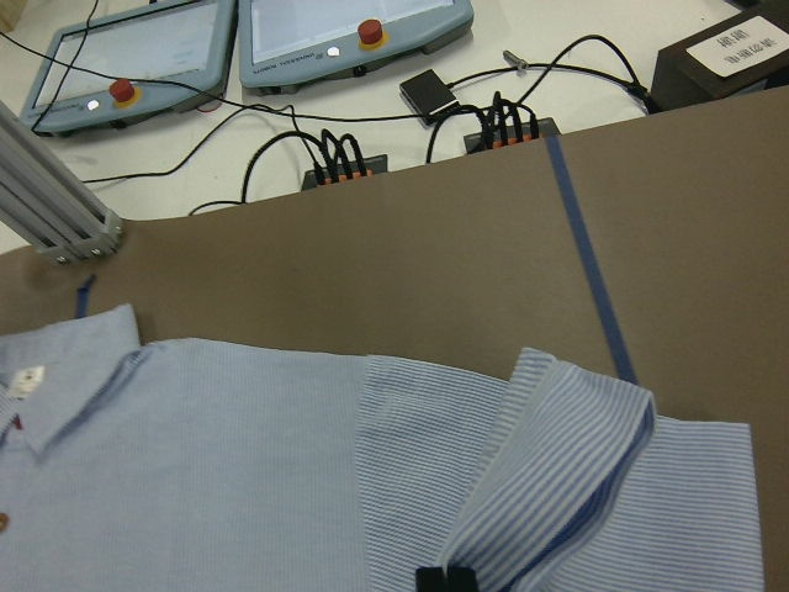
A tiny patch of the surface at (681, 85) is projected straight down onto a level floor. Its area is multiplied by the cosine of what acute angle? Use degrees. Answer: 89
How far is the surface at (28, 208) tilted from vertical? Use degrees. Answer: 1
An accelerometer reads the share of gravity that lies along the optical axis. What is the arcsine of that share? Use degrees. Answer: 57
